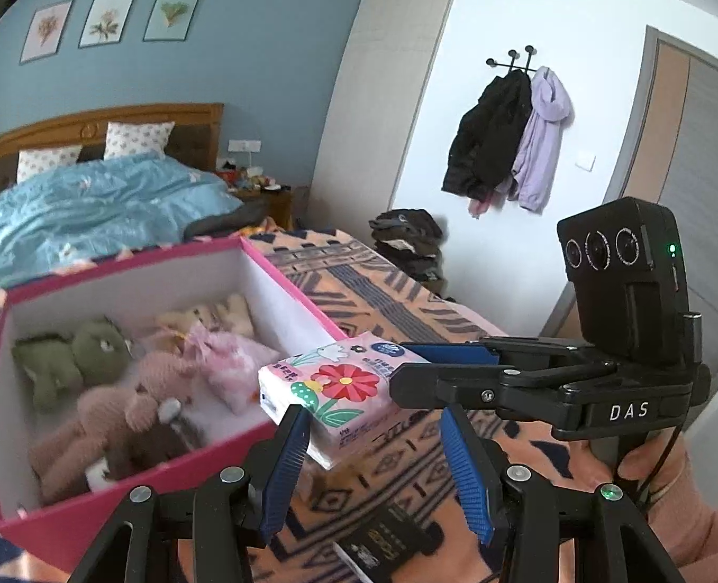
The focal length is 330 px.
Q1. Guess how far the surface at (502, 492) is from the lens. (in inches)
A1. About 2.4in from the camera.

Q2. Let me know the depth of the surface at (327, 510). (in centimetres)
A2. I'd say 21.4cm.

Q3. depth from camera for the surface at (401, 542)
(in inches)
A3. I'd say 7.2in.

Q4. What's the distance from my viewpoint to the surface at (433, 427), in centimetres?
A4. Its depth is about 31.5cm.

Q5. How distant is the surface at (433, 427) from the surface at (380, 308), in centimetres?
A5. ~21.9cm

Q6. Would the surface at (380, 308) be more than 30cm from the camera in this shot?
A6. yes

